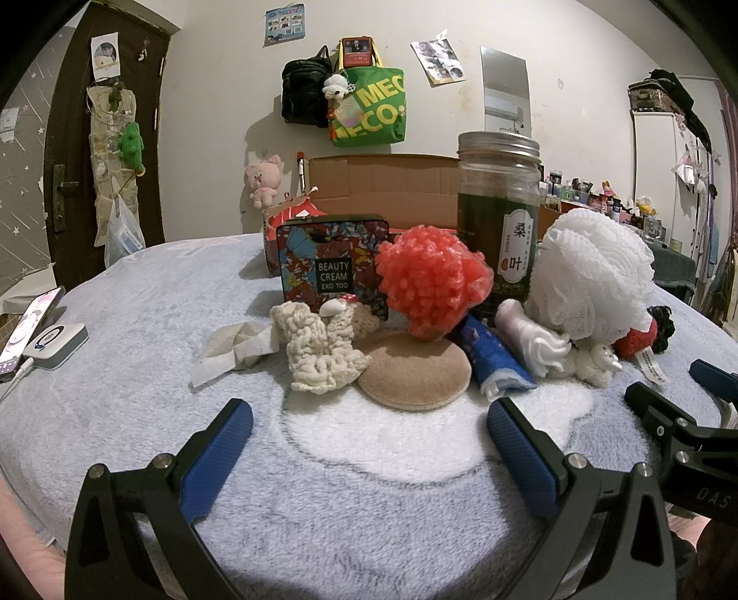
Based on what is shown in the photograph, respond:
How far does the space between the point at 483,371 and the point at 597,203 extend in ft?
4.841

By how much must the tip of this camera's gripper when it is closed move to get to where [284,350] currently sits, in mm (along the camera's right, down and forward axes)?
(-47, -18, 20)

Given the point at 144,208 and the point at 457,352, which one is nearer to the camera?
the point at 457,352

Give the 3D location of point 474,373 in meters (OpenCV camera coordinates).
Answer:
(0.049, 0.025, 0.126)

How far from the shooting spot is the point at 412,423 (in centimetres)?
10.6

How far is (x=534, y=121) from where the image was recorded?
3.485 feet

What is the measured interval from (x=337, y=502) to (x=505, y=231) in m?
0.160

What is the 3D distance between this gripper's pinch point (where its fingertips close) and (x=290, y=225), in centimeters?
10.5

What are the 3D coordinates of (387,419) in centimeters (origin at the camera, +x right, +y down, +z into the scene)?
(0.7, 4.0, 10.9)

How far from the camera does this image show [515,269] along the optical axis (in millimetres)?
157

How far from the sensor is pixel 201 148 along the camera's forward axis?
1.065 meters

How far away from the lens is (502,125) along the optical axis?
3.574 ft

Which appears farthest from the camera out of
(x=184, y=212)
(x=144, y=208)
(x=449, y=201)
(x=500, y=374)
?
(x=184, y=212)

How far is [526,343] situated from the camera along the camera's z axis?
116mm

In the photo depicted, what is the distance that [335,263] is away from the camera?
168 millimetres

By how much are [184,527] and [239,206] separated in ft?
4.856

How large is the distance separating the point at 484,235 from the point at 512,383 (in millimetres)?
91

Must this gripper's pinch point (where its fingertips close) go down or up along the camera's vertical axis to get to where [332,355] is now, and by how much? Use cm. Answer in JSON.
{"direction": "up", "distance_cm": 2.0}

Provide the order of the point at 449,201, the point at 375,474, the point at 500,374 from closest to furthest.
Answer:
the point at 375,474, the point at 500,374, the point at 449,201

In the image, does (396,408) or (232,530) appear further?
(396,408)

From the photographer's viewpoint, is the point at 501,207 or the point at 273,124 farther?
the point at 273,124

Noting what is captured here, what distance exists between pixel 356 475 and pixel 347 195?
466 millimetres

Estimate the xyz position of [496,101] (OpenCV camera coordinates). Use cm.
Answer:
(65.7, -113.0, 102.5)

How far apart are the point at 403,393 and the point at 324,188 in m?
0.439

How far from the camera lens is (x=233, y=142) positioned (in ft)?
3.536

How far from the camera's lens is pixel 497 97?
1.013m

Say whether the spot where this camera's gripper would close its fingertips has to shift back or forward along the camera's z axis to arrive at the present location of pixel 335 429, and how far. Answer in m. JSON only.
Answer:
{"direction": "back", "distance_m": 0.027}
